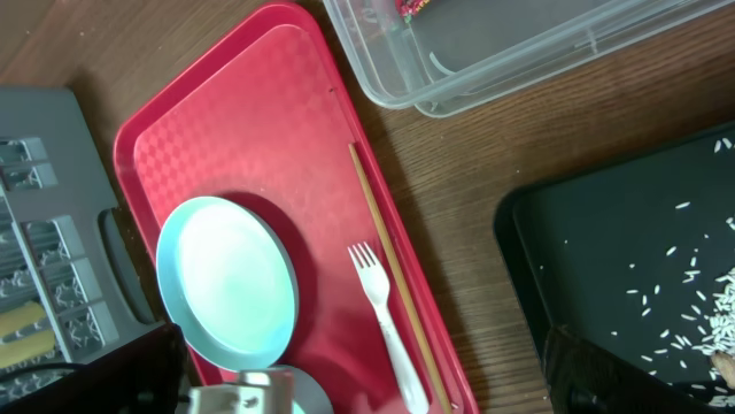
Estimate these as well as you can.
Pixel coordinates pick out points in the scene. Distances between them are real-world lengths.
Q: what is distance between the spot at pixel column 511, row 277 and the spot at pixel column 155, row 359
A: 235 mm
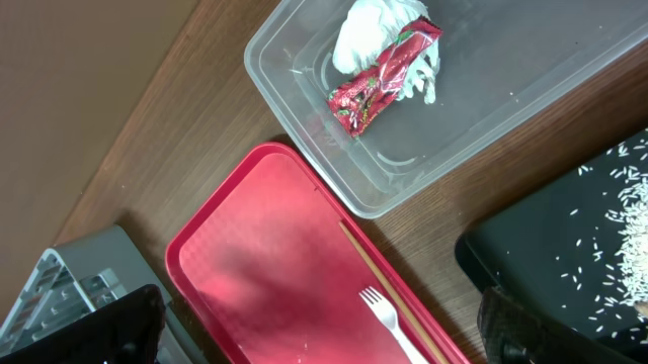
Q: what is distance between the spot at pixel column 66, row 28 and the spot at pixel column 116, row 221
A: 325 mm
